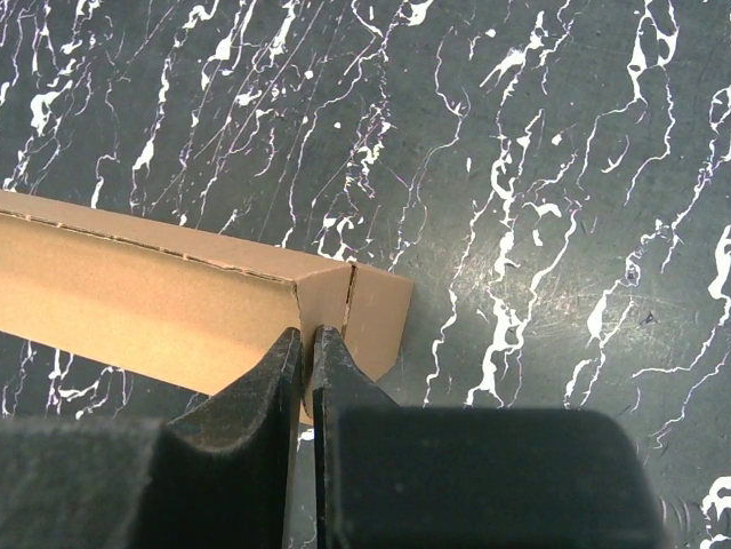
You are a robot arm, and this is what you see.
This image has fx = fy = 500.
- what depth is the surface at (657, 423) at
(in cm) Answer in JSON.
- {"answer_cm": 31.9}
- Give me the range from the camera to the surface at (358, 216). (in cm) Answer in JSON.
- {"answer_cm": 36.7}
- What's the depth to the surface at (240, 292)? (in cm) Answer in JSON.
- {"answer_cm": 18.5}
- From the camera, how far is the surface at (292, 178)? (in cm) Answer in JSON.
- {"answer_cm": 38.0}
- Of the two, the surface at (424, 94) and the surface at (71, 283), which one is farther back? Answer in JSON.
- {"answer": "surface at (424, 94)"}
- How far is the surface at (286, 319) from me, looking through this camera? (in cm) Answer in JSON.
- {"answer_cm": 18.1}
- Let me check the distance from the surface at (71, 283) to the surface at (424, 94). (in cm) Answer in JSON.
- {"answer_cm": 26.9}
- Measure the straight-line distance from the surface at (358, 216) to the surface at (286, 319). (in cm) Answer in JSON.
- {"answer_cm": 19.7}
